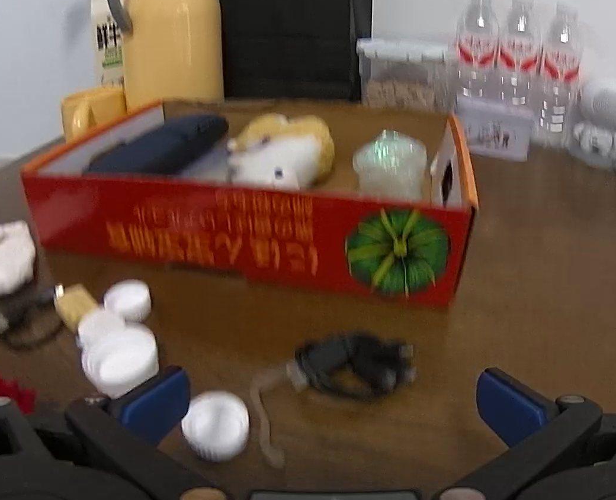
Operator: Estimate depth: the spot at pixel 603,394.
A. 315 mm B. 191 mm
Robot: B
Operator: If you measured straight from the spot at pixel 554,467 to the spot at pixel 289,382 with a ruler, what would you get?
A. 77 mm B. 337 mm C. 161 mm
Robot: C
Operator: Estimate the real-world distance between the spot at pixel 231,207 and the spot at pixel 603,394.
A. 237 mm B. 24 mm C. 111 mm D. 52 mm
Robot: A
